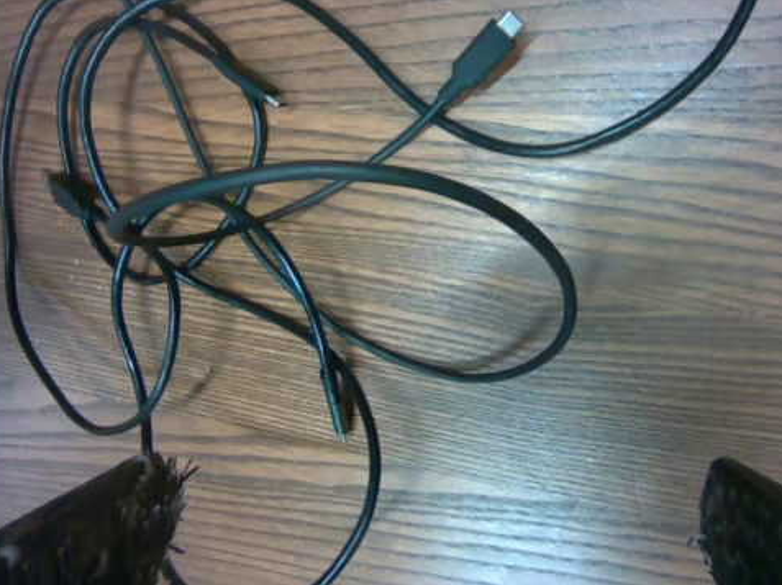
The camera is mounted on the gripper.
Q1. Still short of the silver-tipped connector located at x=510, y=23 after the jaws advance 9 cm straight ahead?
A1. Yes.

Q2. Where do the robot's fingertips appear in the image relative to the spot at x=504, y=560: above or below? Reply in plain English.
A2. The robot's fingertips appear above the spot at x=504, y=560 in the image.

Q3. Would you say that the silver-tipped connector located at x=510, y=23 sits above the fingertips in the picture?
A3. Yes.

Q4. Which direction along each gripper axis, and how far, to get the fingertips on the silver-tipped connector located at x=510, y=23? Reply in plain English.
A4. Using the gripper's own axes, the move from the fingertips to the silver-tipped connector located at x=510, y=23 is 2.3 cm right, 7.9 cm up and 14.5 cm forward.

